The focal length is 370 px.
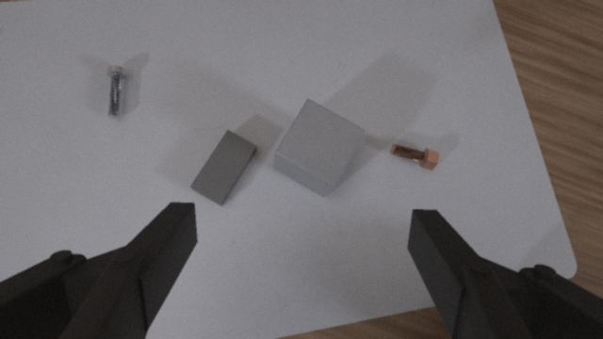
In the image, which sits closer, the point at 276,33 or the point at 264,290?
the point at 264,290

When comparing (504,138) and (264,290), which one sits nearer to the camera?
(264,290)

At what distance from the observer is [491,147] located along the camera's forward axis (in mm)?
262

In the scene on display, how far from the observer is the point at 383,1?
28.1 centimetres

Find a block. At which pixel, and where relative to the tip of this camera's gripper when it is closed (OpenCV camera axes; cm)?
(317,148), offset (0.8, -3.2, 7.9)

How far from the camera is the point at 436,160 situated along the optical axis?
24.1 cm

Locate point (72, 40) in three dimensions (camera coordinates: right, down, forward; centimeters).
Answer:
(-15.3, -8.6, 24.6)

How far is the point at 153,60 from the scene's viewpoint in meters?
0.249

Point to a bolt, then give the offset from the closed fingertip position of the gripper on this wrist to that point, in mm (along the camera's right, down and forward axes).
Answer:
(417,155), offset (76, -29, 116)

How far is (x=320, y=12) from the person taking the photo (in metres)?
0.273

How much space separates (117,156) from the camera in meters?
0.232

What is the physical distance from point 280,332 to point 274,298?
19 millimetres

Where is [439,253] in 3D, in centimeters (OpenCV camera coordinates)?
(3.7, 2.3, 9.9)

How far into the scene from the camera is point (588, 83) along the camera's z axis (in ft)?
0.933

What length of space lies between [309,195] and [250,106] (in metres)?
0.072

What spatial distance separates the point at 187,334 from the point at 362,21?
0.241 meters

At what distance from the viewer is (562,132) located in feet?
0.891

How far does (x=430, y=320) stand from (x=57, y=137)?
258 mm
